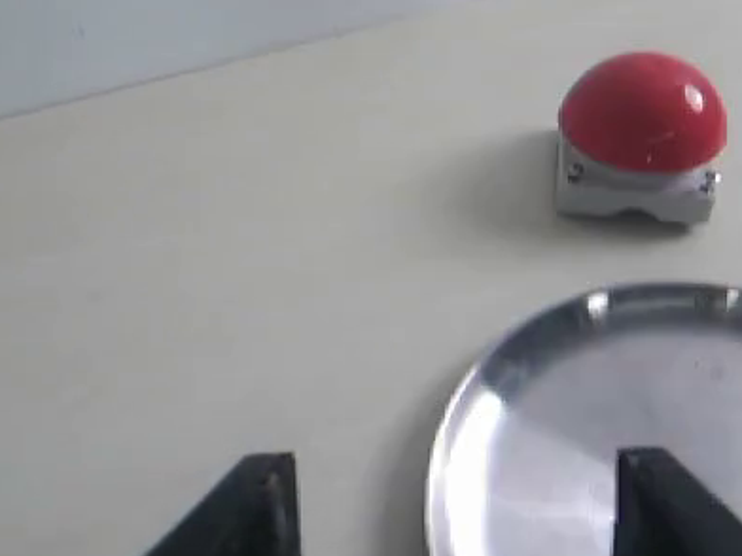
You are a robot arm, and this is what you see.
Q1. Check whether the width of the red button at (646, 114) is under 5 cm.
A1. Nope

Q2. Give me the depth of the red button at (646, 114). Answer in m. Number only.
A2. 0.492

